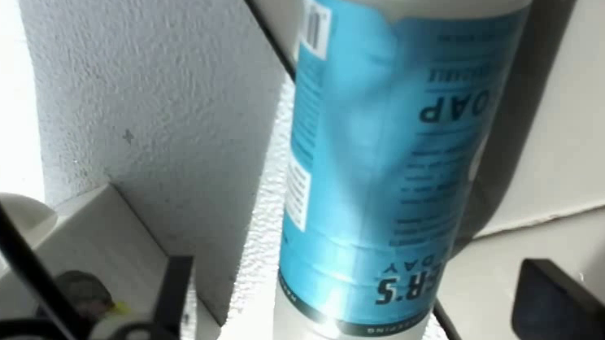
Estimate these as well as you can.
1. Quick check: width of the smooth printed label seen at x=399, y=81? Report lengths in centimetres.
It measures about 5.5 cm.
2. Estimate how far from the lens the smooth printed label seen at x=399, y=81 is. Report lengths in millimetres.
About 153 mm.
